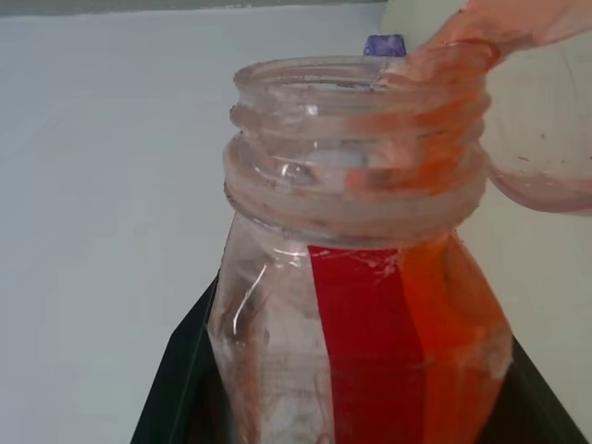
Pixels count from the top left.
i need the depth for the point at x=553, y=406 6.4 cm.
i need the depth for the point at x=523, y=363 7.4 cm.
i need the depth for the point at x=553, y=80 27.2 cm.
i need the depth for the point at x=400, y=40 58.6 cm.
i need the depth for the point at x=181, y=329 7.6 cm.
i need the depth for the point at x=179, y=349 6.9 cm.
